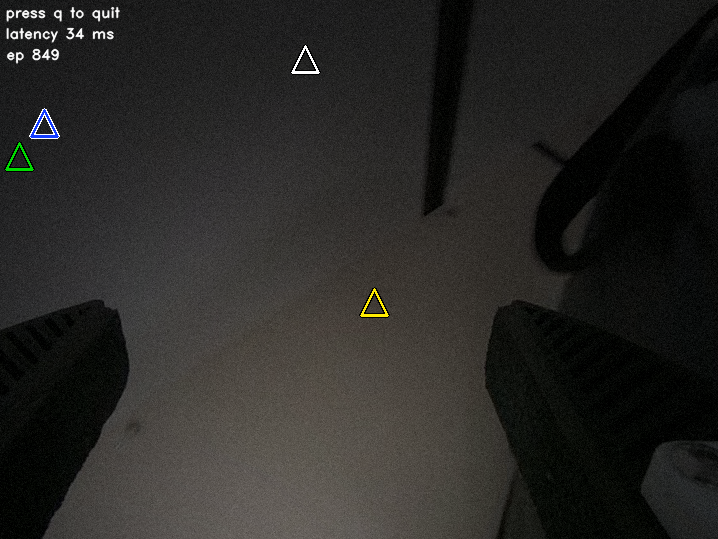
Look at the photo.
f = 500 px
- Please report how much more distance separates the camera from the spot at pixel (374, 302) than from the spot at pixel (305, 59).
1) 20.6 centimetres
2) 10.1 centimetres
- 1
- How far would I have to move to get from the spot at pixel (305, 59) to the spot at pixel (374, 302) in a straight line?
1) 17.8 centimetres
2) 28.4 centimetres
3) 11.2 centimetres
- 2
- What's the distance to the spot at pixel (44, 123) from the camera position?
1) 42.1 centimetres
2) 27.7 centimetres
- 2
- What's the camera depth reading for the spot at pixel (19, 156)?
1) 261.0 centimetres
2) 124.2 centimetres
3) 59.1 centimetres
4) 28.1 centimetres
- 4
